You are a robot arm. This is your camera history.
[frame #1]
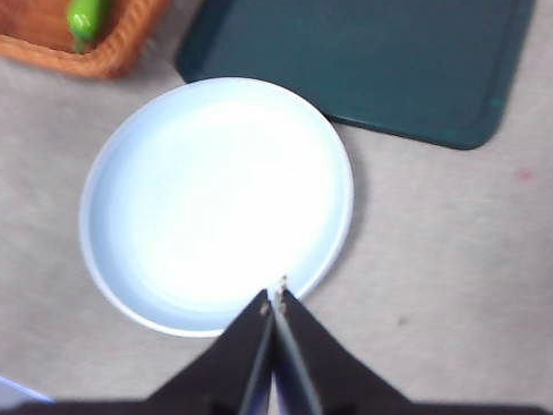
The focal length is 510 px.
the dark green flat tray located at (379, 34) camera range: 412 millimeters.
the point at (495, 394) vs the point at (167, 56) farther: The point at (167, 56).
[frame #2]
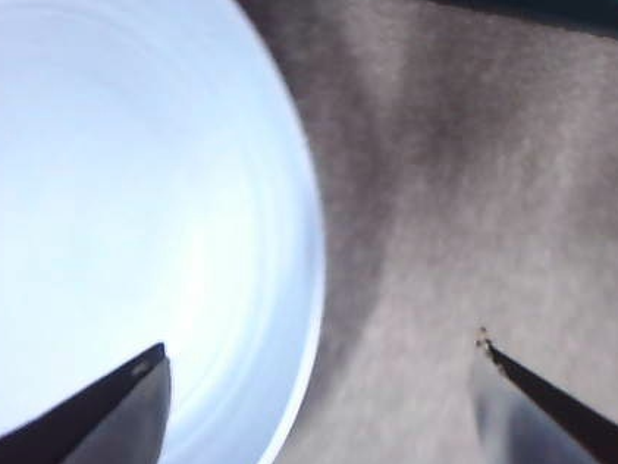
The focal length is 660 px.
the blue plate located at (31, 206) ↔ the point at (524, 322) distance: 150 millimeters.
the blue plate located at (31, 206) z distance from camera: 207 millimeters.
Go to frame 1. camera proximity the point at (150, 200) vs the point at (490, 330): The point at (490, 330).
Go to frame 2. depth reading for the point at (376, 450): 187 millimeters.
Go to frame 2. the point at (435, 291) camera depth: 178 millimeters.
